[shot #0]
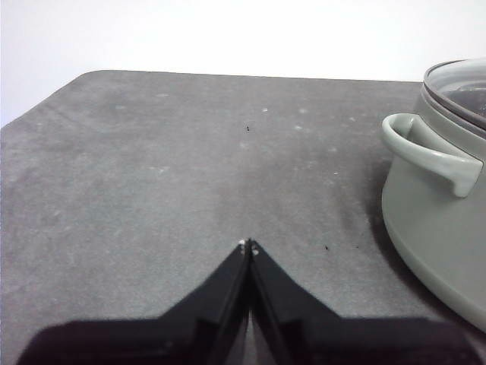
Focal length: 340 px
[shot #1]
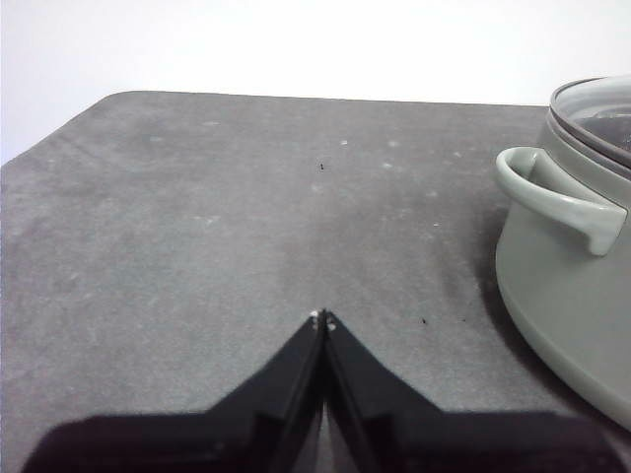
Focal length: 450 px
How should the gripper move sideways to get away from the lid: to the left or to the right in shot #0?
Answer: left
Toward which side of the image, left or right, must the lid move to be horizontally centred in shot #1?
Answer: left
